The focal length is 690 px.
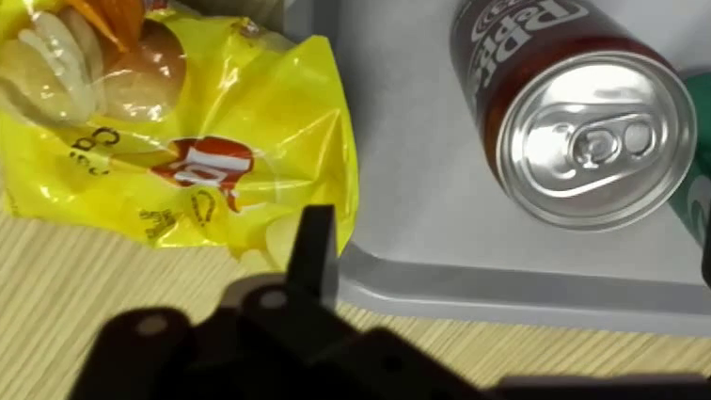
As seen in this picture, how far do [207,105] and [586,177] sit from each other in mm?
143

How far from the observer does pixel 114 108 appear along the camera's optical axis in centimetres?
25.3

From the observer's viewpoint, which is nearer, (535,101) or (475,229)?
(535,101)

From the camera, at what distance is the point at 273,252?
274 mm

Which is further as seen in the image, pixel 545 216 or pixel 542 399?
pixel 545 216

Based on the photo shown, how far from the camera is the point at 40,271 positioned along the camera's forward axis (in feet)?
1.105

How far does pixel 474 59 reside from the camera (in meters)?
0.218

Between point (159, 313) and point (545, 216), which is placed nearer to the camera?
point (159, 313)

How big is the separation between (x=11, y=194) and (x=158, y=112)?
85 millimetres

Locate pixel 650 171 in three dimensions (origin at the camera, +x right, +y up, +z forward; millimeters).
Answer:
(81, 8, 185)

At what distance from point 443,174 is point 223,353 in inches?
8.09

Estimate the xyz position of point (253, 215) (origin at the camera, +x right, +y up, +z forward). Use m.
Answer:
(-0.038, -0.005, 0.264)

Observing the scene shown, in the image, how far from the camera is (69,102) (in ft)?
0.830

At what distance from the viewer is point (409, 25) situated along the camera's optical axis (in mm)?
270

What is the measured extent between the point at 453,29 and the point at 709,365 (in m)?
0.231

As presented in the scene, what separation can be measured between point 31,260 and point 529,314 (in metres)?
0.234

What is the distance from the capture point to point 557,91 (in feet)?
0.576

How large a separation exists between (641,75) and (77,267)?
270 millimetres

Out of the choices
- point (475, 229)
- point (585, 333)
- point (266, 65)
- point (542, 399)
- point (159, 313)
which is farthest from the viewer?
point (585, 333)

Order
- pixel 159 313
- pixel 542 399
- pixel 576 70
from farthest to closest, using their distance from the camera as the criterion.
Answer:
1. pixel 576 70
2. pixel 159 313
3. pixel 542 399

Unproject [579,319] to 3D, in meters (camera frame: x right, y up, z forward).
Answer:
(0.105, -0.056, 0.322)

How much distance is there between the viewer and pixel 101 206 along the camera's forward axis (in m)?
0.277

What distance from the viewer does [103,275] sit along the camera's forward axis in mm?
337
